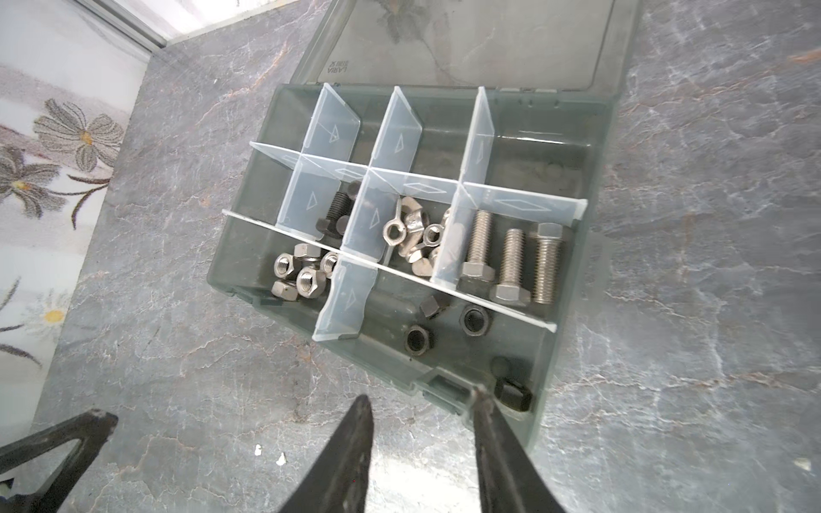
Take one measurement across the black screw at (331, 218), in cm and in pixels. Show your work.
Physical size ~ 4.2 cm
Edge pixels: (326, 235), (342, 191)
Size in pixels = sqrt((342 - 326)**2 + (235 - 191)**2) = 47 px
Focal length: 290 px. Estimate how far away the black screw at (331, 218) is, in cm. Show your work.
Depth = focal length * physical size / size in pixels = 290 * 4.2 / 47 = 25.9 cm
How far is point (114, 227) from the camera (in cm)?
46.0
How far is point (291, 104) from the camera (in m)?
0.30
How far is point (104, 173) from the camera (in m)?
0.53
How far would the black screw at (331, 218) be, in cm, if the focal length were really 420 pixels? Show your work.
Depth = focal length * physical size / size in pixels = 420 * 4.2 / 47 = 37.5 cm
